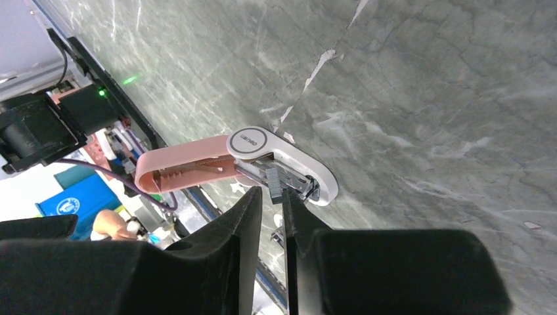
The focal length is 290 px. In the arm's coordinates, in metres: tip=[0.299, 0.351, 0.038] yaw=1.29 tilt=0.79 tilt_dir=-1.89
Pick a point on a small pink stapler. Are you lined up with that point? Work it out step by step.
Small pink stapler: pixel (250, 154)
Spot straight below the gripper: (288, 179)
Gap right in the image ≈ -0.020 m
Gap up in the image ≈ 0.010 m
Image right, in the arm's axes = (cos(yaw), sin(yaw)) = (cos(1.29), sin(1.29)) = (0.277, 0.961)
Image up, in the arm's axes = (-sin(yaw), cos(yaw)) = (-0.961, 0.277)
Move = gap right * image right + gap up * image up = -0.020 * (0.277, 0.961) + 0.010 * (-0.961, 0.277) = (-0.015, -0.016) m
Goal = tip + move = (0.299, 0.351) + (-0.015, -0.016) = (0.284, 0.335) m
Distance to move = sqrt((-0.015)^2 + (-0.016)^2) = 0.022 m
Lined up (within 0.02 m)? 0.022 >= 0.02, so no
